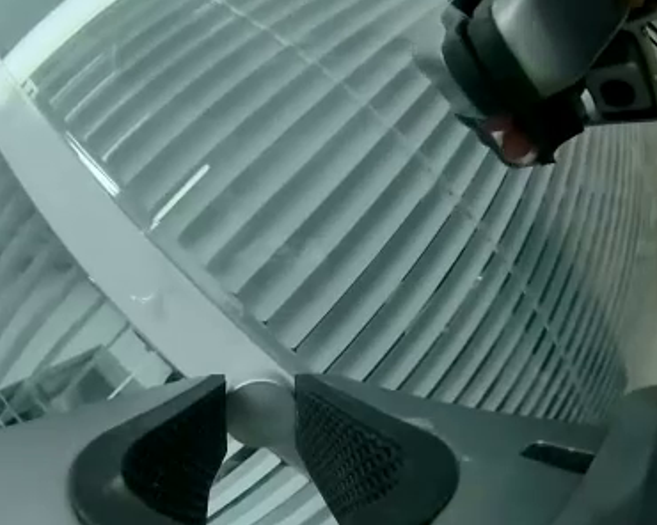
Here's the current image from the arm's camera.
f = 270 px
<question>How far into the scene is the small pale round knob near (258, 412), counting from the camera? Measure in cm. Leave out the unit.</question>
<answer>11.0</answer>
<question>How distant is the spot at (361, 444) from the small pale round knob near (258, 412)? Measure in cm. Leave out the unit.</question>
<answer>5.5</answer>
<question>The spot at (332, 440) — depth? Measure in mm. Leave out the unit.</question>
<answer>91</answer>
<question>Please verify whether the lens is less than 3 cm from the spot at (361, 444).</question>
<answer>no</answer>
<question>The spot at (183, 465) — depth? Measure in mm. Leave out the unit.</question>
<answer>68</answer>
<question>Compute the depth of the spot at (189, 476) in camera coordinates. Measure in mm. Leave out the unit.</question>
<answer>71</answer>
